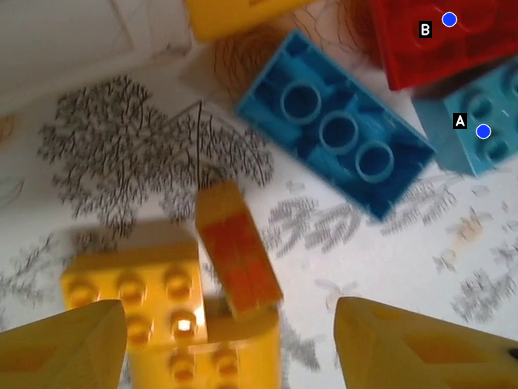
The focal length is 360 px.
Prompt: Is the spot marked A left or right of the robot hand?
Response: Right

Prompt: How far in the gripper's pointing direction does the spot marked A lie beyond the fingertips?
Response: 5.0 centimeters

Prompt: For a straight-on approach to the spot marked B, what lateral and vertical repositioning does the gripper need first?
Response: Right by 6.9 centimeters; up by 6.8 centimeters

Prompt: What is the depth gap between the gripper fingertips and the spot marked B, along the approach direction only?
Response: 5.6 centimeters

